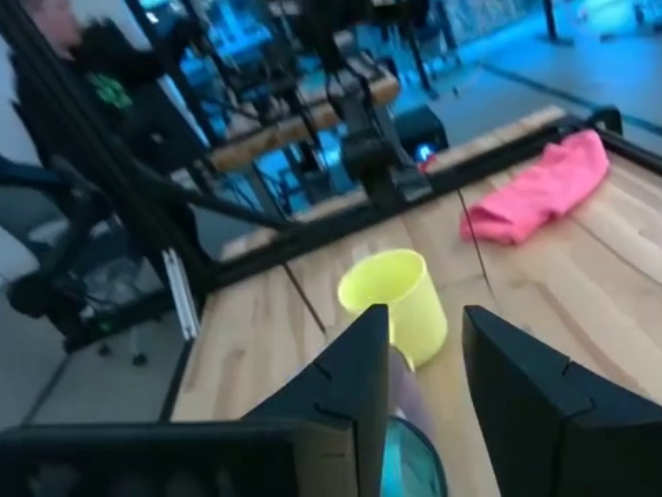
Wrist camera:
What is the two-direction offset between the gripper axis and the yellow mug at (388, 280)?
0.7 in left, then 5.2 in down

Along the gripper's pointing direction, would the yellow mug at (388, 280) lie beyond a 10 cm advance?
yep

